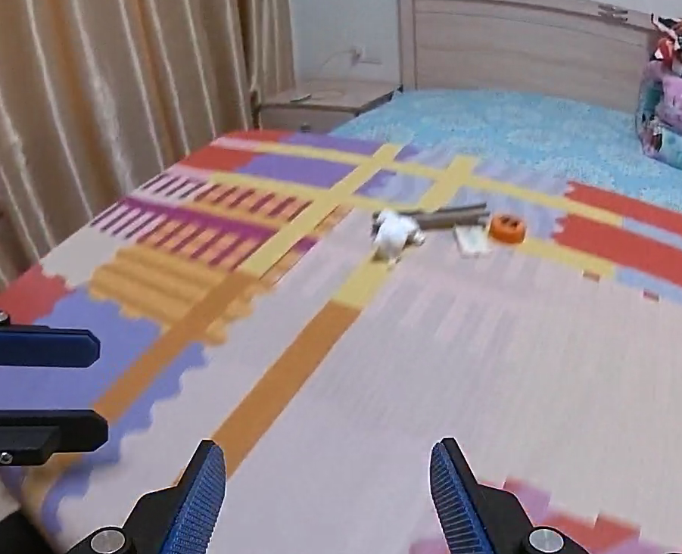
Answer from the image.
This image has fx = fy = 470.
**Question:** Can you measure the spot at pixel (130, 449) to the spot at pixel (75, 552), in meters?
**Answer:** 0.192 m

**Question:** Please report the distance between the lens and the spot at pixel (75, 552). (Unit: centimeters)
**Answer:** 6.3 cm

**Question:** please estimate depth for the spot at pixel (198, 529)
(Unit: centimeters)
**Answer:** 8.7 cm

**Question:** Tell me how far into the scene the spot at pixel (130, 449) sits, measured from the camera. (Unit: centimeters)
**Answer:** 23.4 cm

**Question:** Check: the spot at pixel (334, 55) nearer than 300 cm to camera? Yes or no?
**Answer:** yes

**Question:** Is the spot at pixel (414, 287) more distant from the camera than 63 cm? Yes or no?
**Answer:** no

